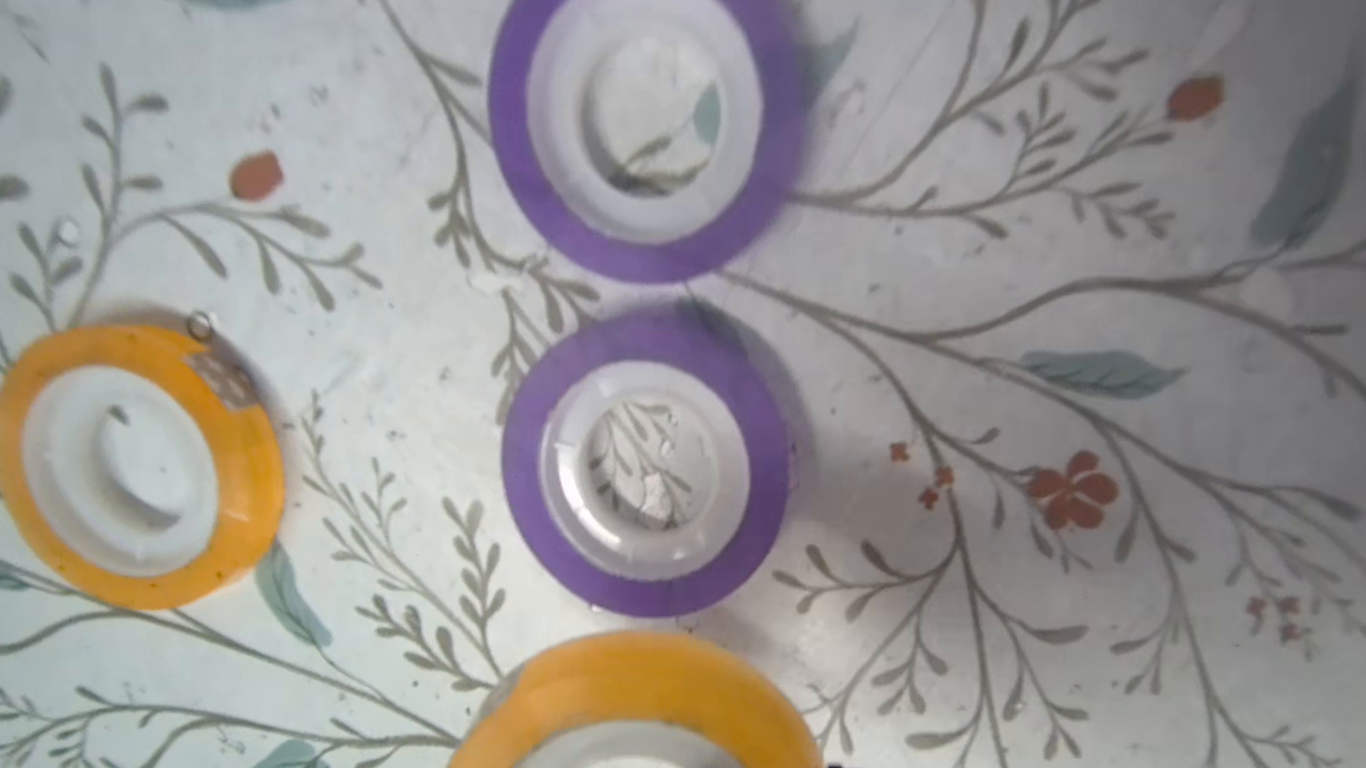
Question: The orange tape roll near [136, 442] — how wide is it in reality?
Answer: 56 millimetres.

